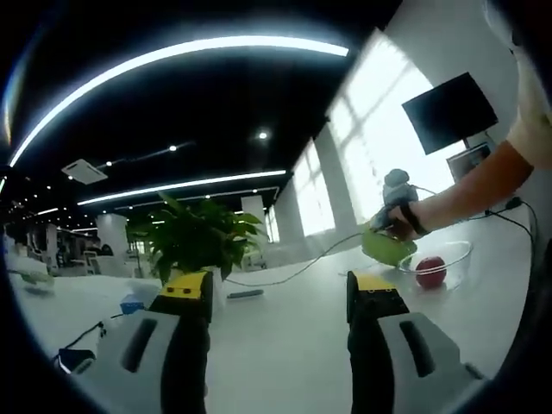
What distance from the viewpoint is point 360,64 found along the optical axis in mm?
1679

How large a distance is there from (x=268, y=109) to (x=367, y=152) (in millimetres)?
1682

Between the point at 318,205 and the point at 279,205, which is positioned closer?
the point at 318,205

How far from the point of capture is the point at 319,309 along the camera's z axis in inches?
13.07

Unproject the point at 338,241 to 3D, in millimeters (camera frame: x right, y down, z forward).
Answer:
(932, 707, 2831)

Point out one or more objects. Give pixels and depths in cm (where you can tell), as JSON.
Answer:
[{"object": "monitor", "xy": [448, 108]}, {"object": "potted plant", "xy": [198, 241], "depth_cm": 37.5}, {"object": "clear container", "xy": [442, 266]}, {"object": "green lid", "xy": [387, 248], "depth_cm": 41.0}, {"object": "counter", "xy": [285, 319], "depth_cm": 31.1}]

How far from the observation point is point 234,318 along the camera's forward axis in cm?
33.9

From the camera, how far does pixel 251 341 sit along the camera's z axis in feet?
0.76

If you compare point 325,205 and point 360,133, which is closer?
point 360,133

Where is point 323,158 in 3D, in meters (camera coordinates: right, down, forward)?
(0.734, -0.690, 3.065)

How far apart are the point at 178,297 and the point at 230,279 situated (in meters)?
0.94

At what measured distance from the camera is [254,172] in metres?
4.30

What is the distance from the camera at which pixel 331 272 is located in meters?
0.67

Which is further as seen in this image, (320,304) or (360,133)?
(360,133)

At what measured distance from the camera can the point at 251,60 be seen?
1.77m

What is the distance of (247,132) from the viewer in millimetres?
3096

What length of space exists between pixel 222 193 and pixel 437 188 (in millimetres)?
5176

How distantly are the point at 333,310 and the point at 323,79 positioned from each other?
110.93 inches
